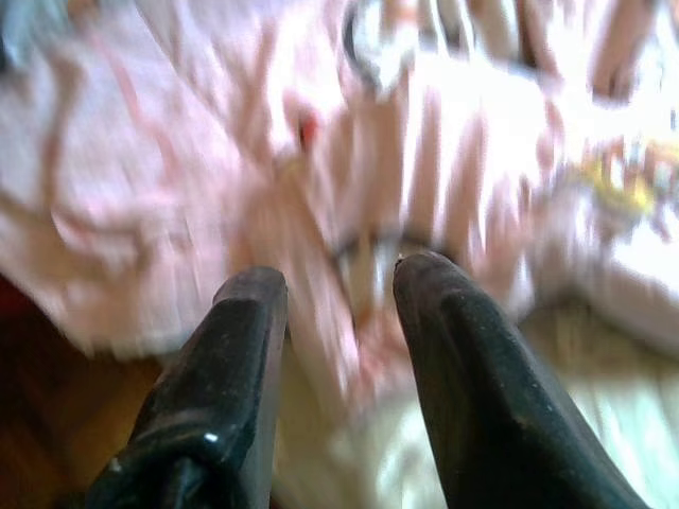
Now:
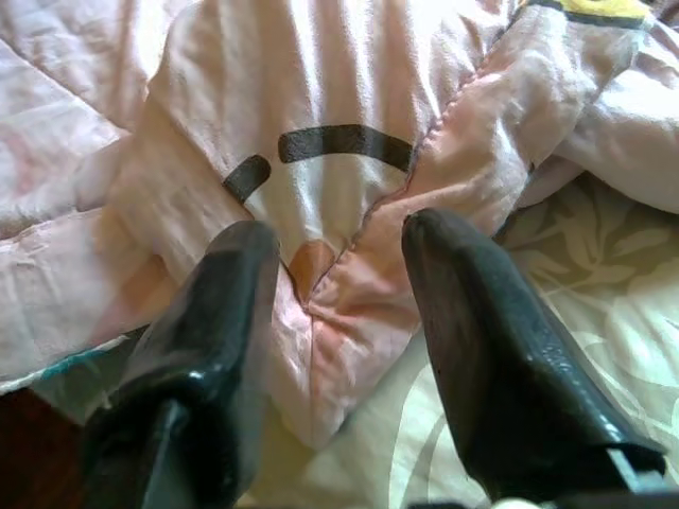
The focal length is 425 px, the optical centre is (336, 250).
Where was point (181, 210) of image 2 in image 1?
[295, 261]
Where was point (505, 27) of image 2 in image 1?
[549, 196]
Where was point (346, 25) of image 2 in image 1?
[438, 170]
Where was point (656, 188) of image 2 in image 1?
[631, 318]
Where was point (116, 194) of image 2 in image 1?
[250, 233]
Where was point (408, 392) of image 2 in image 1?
[409, 412]
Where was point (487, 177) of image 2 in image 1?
[504, 294]
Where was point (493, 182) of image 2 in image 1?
[507, 298]
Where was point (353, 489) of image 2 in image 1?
[356, 465]
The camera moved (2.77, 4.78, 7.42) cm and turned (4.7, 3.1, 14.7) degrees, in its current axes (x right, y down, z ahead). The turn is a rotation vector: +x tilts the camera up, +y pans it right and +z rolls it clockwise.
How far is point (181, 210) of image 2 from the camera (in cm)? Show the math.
Match in image 1: (295, 261)
Lens distortion: small
Corrected for the turn = (295, 261) rotated by (-4.7, -3.1, -14.7) degrees = (280, 309)
Disparity in x = 280 - 181 = 99 px
Pixels from centre = 280 - 336 = -56 px
Depth = (focal length * move right - pixels from centre * move ahead) / disparity = (425 * 2.77 - (-56) * 7.42) / 99 = (1177.25 - (-415.52)) / 99 = 1592.77 / 99 = 16.1 cm
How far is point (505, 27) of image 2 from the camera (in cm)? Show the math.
Match in image 1: (549, 196)
Lens distortion: small
Corrected for the turn = (549, 196) rotated by (-4.7, -3.1, -14.7) degrees = (504, 184)
Disparity in y = 184 - 27 = 157 px
Pixels from centre = 184 - 250 = -66 px
Depth = (focal length * move down - pixels from centre * move ahead) / disparity = (425 * 4.78 - (-66) * 7.42) / 157 = (2031.5 - (-489.72)) / 157 = 2521.22 / 157 = 16.1 cm
